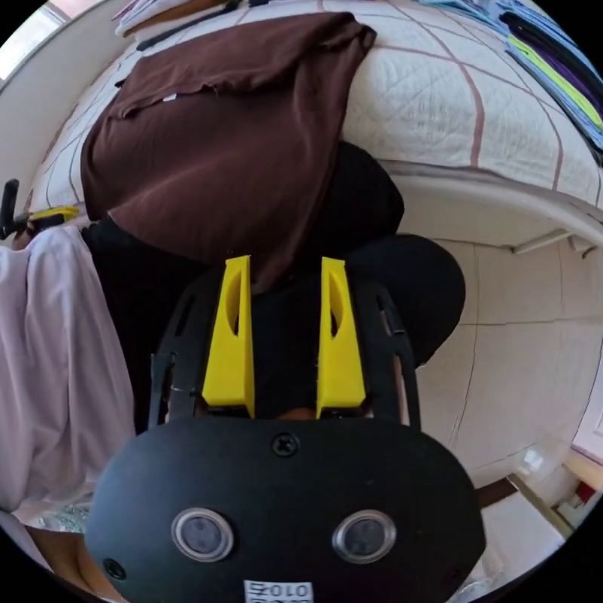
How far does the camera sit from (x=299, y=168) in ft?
0.575

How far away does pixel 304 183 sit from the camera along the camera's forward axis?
176 millimetres

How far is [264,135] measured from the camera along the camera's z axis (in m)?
0.191

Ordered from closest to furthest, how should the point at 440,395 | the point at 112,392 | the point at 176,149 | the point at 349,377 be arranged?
the point at 349,377 < the point at 112,392 < the point at 176,149 < the point at 440,395

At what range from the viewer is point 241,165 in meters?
0.188

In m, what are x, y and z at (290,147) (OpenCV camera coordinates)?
(-0.009, -0.154, 0.178)

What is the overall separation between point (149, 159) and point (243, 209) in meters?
0.226

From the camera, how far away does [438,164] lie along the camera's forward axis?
223 millimetres

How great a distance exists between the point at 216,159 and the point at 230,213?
8.8 cm

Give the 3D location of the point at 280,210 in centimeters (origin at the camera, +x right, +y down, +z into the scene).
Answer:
(-1.9, -8.5, 18.6)

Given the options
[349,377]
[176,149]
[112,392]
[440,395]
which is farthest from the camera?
[440,395]

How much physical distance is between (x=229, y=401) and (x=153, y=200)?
10.24 inches

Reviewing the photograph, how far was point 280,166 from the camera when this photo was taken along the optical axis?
0.590ft

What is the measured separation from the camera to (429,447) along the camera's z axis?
4.6 cm

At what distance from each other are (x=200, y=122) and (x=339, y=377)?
34.3cm

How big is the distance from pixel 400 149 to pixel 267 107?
182 millimetres

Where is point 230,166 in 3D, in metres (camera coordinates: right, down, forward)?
(-0.075, -0.145, 0.191)

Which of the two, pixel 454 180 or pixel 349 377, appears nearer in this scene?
pixel 349 377

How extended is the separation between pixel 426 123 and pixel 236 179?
250 millimetres

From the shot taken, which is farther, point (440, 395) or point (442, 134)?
point (440, 395)

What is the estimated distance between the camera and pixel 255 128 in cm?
19.8

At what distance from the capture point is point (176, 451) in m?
0.042

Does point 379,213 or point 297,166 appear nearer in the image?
point 297,166
